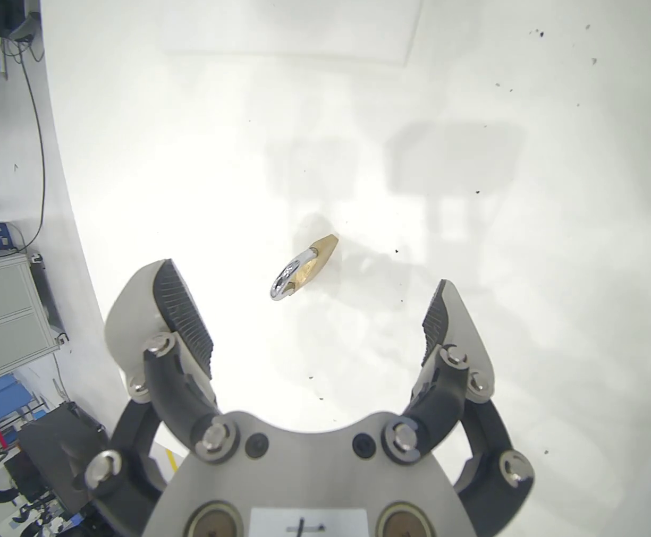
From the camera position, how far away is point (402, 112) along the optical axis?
0.510 feet

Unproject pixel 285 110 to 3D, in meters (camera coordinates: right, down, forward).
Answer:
(-0.029, -0.113, 0.179)

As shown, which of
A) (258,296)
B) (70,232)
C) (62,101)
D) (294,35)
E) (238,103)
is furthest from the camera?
(70,232)

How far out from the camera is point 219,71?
0.614 feet

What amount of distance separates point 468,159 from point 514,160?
2.4 cm

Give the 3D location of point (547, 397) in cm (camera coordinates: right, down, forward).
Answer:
(15.5, 9.0, 17.2)

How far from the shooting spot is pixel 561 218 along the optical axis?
143 millimetres

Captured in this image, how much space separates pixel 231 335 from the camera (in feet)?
0.868

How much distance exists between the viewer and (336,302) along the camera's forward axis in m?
0.209

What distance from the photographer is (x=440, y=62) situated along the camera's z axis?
141 millimetres

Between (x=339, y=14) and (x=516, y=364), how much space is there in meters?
0.255

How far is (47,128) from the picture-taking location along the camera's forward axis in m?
1.491

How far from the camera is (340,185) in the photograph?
0.181 meters

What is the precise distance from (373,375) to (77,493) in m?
4.446

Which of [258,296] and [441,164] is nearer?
[441,164]

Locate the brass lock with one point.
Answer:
[310,262]

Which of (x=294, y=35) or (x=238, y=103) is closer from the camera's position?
(x=294, y=35)

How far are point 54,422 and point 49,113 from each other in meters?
3.503
